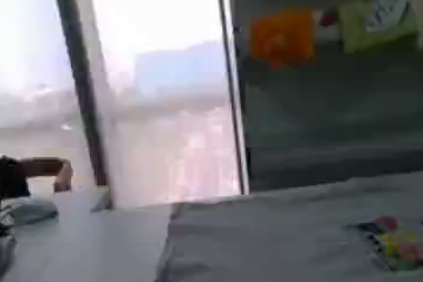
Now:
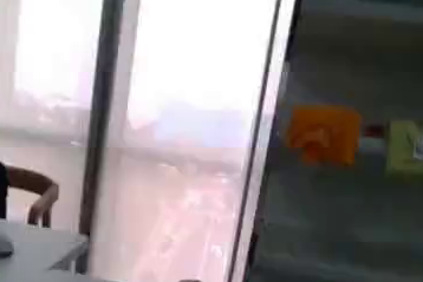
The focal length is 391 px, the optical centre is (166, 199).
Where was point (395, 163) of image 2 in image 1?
[351, 43]
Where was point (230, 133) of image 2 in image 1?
[206, 65]
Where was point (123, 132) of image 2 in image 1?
[110, 99]
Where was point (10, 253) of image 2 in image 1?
[54, 213]
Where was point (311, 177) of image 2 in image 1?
[288, 81]
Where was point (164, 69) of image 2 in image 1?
[127, 25]
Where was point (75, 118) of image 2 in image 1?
[58, 101]
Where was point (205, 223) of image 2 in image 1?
[208, 154]
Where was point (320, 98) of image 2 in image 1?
[276, 5]
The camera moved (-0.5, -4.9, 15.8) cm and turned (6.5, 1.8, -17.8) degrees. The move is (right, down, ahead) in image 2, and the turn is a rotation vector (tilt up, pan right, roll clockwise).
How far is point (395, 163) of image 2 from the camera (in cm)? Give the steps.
Match in image 1: (351, 43)
Lens distortion: small
Corrected for the turn = (351, 43) rotated by (-6.5, -1.8, 17.8) degrees = (362, 152)
Parallax in x = 362 - 395 = -33 px
Pixels from centre = 362 - 166 = 196 px
Depth = (focal length * move right - pixels from centre * move ahead) / parallax = (391 * (-0.5) - 196 * 15.8) / (-33) = (-195.5 - 3096.8) / (-33) = -3292.3 / (-33) = 99.8 cm
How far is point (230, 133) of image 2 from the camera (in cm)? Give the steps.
Match in image 1: (206, 65)
Lens distortion: small
Corrected for the turn = (206, 65) rotated by (-6.5, -1.8, 17.8) degrees = (224, 129)
Parallax in x = 224 - 230 = -6 px, too small to triangulate
Depth: about 167.2 cm
